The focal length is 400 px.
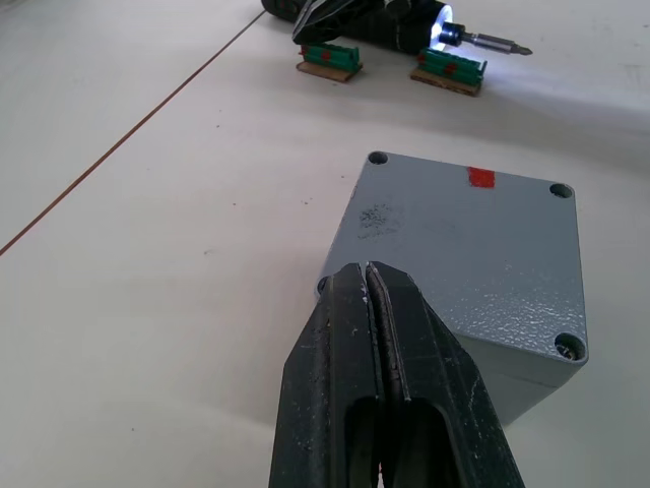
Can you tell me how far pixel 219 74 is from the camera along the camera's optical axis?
0.972 feet

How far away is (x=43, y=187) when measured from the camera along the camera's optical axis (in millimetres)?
229

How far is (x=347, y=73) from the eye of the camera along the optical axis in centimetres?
28.6

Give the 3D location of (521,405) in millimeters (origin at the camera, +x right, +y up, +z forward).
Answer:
(61, -50, 124)

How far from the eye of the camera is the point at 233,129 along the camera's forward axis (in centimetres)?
25.5

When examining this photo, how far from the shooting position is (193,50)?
0.321m

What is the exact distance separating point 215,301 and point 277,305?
0.093ft

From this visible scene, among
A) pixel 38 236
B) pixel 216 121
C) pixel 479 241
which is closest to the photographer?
pixel 479 241

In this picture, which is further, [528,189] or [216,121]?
[216,121]

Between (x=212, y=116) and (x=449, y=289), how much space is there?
0.685 feet

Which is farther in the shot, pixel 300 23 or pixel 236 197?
pixel 300 23

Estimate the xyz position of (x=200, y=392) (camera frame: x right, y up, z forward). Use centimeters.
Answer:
(-4.9, -5.7, 15.4)

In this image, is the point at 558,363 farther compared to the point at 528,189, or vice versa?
the point at 528,189

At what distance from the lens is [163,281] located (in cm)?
18.7

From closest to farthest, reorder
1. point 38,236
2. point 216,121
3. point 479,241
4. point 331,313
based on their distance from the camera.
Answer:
point 331,313, point 479,241, point 38,236, point 216,121

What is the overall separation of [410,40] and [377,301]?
27.5cm

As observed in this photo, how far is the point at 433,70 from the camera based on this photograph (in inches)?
11.26

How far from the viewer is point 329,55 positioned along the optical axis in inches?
11.11

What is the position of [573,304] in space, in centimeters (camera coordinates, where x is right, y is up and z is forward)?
(7.0, -1.7, 11.3)

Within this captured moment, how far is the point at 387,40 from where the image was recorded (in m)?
0.303

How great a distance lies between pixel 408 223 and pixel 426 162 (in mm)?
33

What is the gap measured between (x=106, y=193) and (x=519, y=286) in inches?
8.50

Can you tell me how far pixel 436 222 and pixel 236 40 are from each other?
0.913ft
